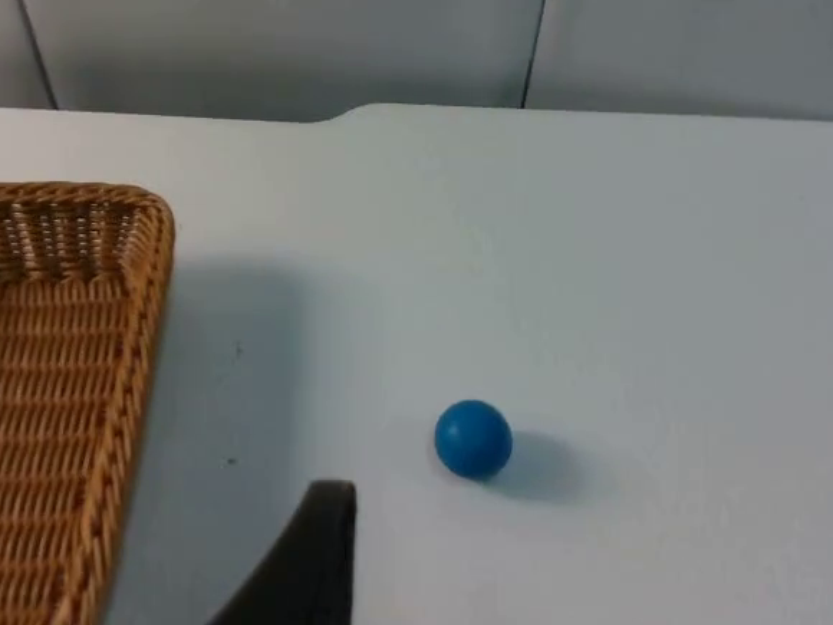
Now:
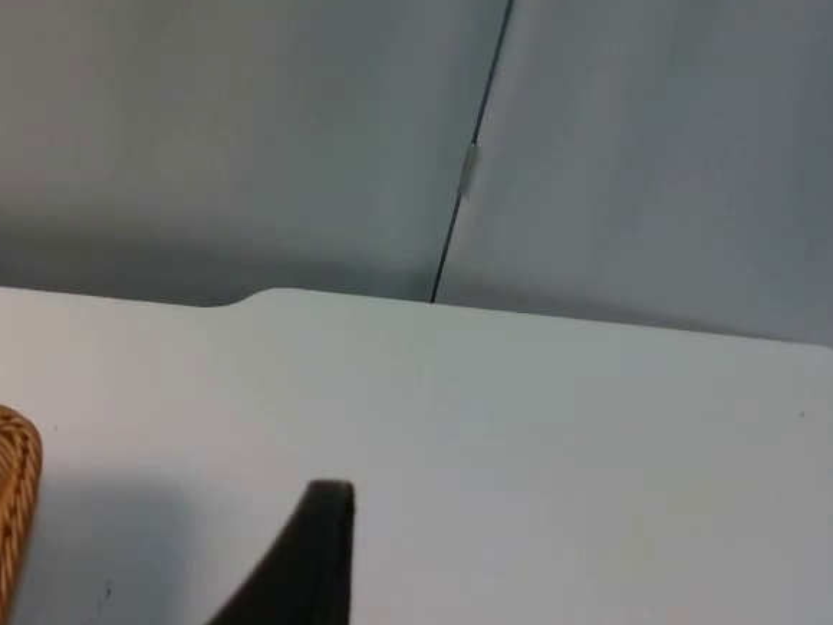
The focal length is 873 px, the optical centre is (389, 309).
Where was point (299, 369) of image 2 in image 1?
[396, 170]
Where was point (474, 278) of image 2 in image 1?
[563, 82]
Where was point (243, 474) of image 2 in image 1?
[351, 257]
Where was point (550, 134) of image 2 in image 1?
out of view
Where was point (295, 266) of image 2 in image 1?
[386, 84]
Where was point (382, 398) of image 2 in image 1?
[477, 191]
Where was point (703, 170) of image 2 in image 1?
out of view
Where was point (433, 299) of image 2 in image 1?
[522, 105]
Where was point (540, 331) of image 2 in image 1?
[631, 126]
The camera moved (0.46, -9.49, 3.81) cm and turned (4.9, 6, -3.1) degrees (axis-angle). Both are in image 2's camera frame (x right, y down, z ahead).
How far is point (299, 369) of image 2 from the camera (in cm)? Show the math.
In image 1: (396, 170)
Lens distortion: small
Without the rotation = (396, 170) rotated by (-4.9, -6, 3.1) degrees = (310, 243)
Parallax in y = 243 - 369 = -126 px
Pixels from centre = 243 - 309 = -66 px
Depth = (focal length * move down - pixels from centre * move ahead) / parallax = (873 * (-9.49) - (-66) * 3.81) / (-126) = (-8284.77 - (-251.46)) / (-126) = -8033.31 / (-126) = 63.8 cm
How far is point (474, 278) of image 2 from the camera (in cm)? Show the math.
In image 1: (563, 82)
Lens distortion: small
Without the rotation = (563, 82) rotated by (-4.9, -6, 3.1) degrees = (477, 170)
Parallax in y = 170 - 278 = -108 px
Pixels from centre = 170 - 309 = -139 px
Depth = (focal length * move down - pixels from centre * move ahead) / parallax = (873 * (-9.49) - (-139) * 3.81) / (-108) = (-8284.77 - (-529.59)) / (-108) = -7755.18 / (-108) = 71.8 cm
